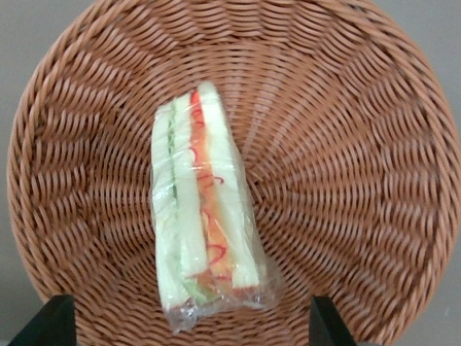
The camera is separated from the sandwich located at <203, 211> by 20.6 centimetres.
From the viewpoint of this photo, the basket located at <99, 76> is 27.1 centimetres away.
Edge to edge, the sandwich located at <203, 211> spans 5.5 centimetres.
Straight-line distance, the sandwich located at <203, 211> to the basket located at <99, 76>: 13.1 centimetres.
